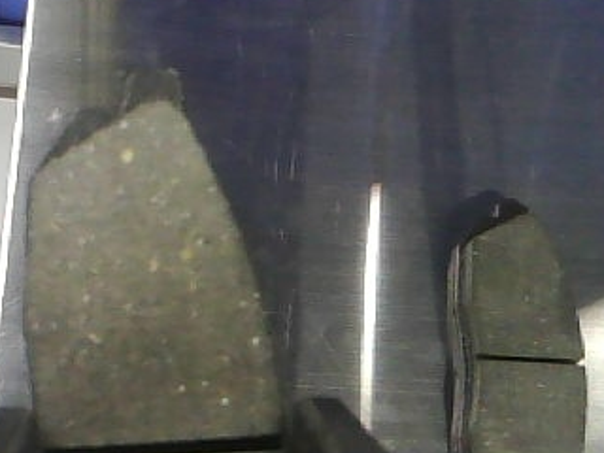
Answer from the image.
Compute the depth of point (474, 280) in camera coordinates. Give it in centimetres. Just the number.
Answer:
32.2
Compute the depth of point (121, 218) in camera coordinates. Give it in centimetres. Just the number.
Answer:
13.7
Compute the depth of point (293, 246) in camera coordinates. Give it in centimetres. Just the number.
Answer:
31.9
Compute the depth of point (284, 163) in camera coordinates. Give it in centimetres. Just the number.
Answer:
32.9
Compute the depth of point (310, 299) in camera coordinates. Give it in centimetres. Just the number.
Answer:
31.4
